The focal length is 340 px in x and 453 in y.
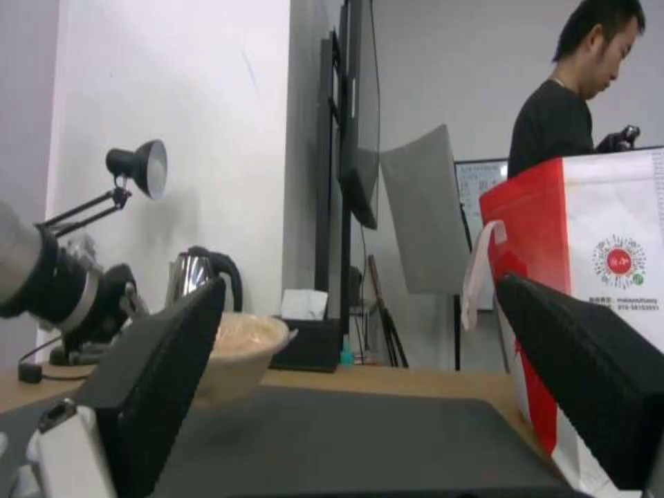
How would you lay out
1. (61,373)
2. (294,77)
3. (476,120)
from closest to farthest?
(61,373), (294,77), (476,120)

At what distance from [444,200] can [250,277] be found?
3.470 feet

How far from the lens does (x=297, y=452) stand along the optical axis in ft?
1.398

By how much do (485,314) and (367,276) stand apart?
3.407 ft

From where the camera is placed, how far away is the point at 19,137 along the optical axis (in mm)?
1046

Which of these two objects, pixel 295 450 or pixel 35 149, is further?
pixel 35 149

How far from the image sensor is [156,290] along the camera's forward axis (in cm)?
105.0

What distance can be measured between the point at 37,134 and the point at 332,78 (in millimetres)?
968

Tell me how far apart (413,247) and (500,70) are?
1.737m

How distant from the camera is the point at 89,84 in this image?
1.126 meters

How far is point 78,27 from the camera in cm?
114.5

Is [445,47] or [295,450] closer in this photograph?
[295,450]

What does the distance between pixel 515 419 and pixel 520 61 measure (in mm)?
2953

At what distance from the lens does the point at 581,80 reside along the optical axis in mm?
1172

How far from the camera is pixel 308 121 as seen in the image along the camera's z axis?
116.6cm

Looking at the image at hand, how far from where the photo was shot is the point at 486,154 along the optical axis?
9.340ft

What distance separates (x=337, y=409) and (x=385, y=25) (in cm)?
313.0

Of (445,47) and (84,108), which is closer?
(84,108)

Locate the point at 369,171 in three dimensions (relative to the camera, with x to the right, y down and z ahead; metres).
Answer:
(0.120, -0.212, 1.235)

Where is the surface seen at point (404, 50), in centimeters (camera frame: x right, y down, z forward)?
(61.8, -135.6, 307.6)

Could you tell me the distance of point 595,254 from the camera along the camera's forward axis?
365mm

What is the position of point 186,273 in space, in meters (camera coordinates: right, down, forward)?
(-0.390, 0.047, 0.885)

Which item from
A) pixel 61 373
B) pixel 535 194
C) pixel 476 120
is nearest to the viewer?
pixel 535 194
